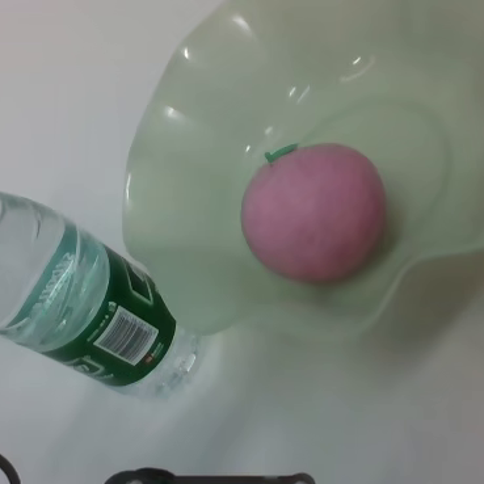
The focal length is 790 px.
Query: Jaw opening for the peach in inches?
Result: 2.5
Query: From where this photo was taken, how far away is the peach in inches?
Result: 13.4
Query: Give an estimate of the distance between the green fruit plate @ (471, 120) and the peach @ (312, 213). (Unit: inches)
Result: 3.8
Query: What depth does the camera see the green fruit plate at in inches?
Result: 14.7
